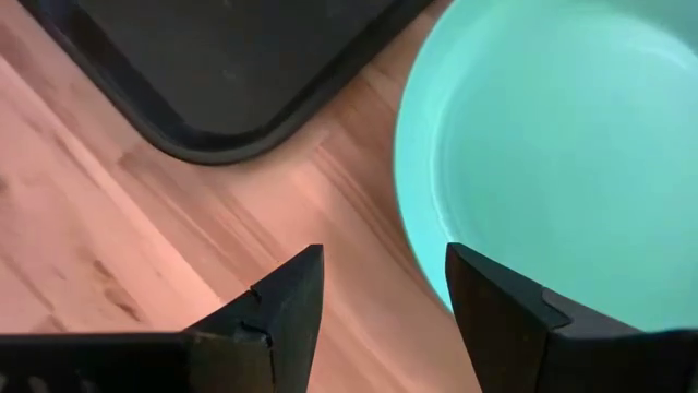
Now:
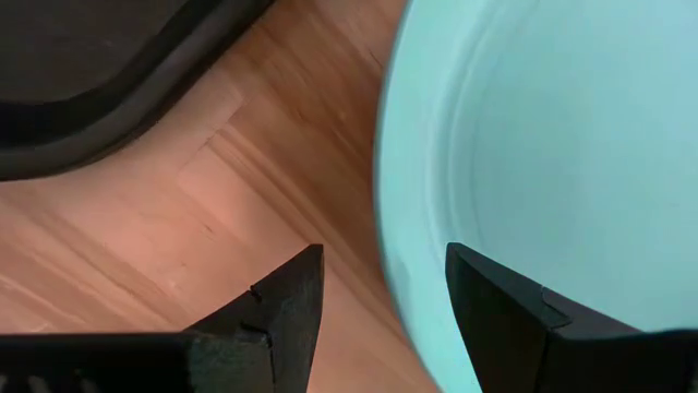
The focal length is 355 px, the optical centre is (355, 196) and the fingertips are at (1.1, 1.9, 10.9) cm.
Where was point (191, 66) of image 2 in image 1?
[311, 109]
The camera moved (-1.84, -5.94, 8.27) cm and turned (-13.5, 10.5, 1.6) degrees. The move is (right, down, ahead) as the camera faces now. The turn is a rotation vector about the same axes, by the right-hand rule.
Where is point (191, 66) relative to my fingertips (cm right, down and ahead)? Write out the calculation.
Same point in image 1: (311, 109)
Lens distortion: small
Without the rotation = (311, 109) rotated by (13.5, -10.5, -1.6) degrees = (231, 9)
Parallax in y = 9 − 66 = -57 px
Pixels from centre = 9 − 196 = -187 px
Depth = (focal length × move down − pixels from centre × move ahead) / parallax = (355 × (-5.94) − (-187) × 8.27) / (-57) = (-2108.7 − (-1546.49)) / (-57) = -562.21 / (-57) = 9.9 cm
Right of the camera = (x − centre x) × depth / focal length = (191 − 355) × 9.9 / 355 = -4.6 cm
Down from the camera = (y − centre y) × depth / focal length = (66 − 196) × 9.9 / 355 = -3.6 cm
From the fingertips = (right, down, depth) − fingertips = (-4.6, -3.6, 9.9) − (1.1, 1.9, 10.9) = (-5.7, -5.5, -1.0) cm
If I closed now, would that point be between the fingertips? no
